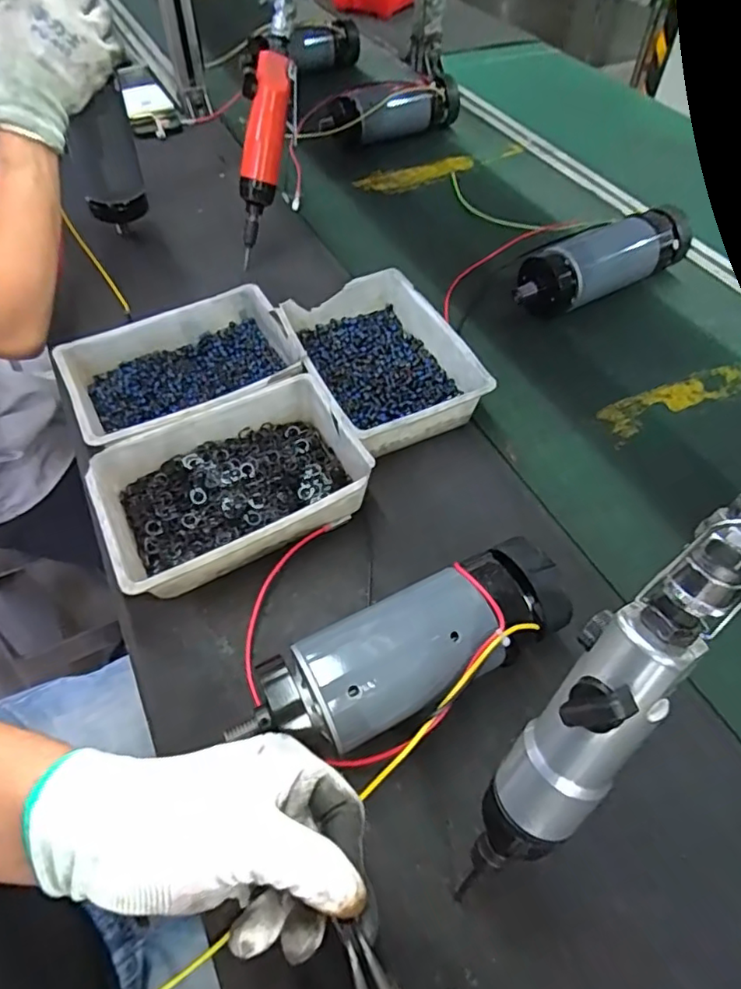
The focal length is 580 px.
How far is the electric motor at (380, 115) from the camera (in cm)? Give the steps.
Opposite edges: (317, 125), (460, 95)
Real size: about 23.0 cm
Size in the image = sqrt((460 - 317)^2 + (125 - 95)^2) = 146 px
Depth = focal length * real size / size in the image = 580 * 23.0 / 146 = 91.4 cm
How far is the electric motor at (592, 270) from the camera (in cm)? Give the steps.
Opposite edges: (513, 297), (688, 225)
Real size: about 22.2 cm
Size in the image = sqrt((688 - 513)^2 + (297 - 225)^2) = 189 px
Depth = focal length * real size / size in the image = 580 * 22.2 / 189 = 68.1 cm
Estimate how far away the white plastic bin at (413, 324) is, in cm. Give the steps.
Opposite edges: (345, 284), (454, 429)
Real size: about 17.7 cm
Size in the image = sqrt((454 - 345)^2 + (429 - 284)^2) = 181 px
Depth = focal length * real size / size in the image = 580 * 17.7 / 181 = 56.7 cm
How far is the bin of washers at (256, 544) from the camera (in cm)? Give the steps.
Opposite edges: (107, 552), (368, 451)
Real size: about 22.9 cm
Size in the image = sqrt((368 - 107)^2 + (552 - 451)^2) = 280 px
Depth = focal length * real size / size in the image = 580 * 22.9 / 280 = 47.4 cm
